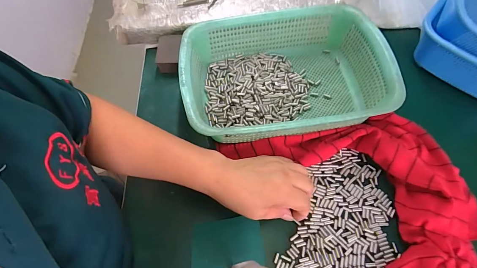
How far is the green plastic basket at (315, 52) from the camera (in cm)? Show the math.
Edges: (179, 91), (396, 59)
Actual size ≈ 34.0 cm
Size in the image = sqrt((396 - 179)^2 + (91 - 59)^2) = 219 px
Focal length ≈ 280 px
Distance = focal length * actual size / size in the image = 280 * 34.0 / 219 = 43.5 cm
